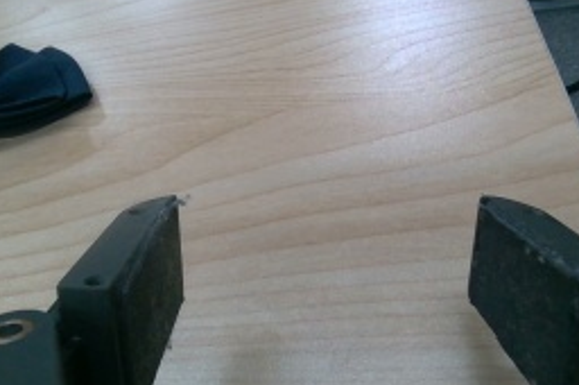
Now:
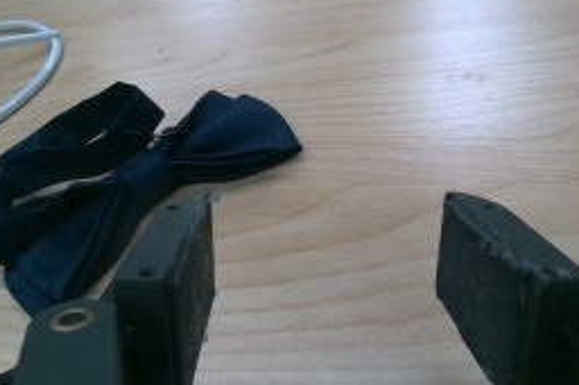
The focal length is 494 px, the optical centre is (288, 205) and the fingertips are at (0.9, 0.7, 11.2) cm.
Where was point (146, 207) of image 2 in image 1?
out of view
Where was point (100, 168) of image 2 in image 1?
out of view
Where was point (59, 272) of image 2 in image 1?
out of view
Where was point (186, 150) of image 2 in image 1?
out of view
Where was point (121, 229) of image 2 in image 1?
out of view
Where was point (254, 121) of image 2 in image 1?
[47, 71]
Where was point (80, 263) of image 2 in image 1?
out of view
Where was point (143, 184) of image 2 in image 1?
out of view
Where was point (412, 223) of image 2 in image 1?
[181, 157]
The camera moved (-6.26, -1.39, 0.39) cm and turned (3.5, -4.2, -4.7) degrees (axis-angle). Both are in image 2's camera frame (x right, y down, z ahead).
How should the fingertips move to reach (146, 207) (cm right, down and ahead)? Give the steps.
Same point in image 1: out of view, so can't triangulate
Depth by eye ≈ 18.3 cm
Right of the camera = (x - centre x) * depth / focal length = (146 - 288) * 18.3 / 494 = -5.3 cm
Down from the camera = (y - centre y) * depth / focal length = (207 - 205) * 18.3 / 494 = 0.1 cm
Offset = (right, down, depth) - fingertips = (-5.3, 0.1, 18.3) - (0.9, 0.7, 11.2) = (-6.2, -0.6, 7.1) cm
Is that point where the fingertips would close? no
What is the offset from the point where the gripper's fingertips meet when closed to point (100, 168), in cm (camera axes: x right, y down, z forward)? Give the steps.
Same point in image 1: out of view, so can't triangulate
Depth by eye ≈ 18.5 cm
Right of the camera = (x - centre x) * depth / focal length = (100 - 288) * 18.5 / 494 = -7.0 cm
Down from the camera = (y - centre y) * depth / focal length = (168 - 205) * 18.5 / 494 = -1.4 cm
Offset = (right, down, depth) - fingertips = (-7.0, -1.4, 18.5) - (0.9, 0.7, 11.2) = (-7.9, -2.1, 7.3) cm
Is that point where the fingertips would close? no
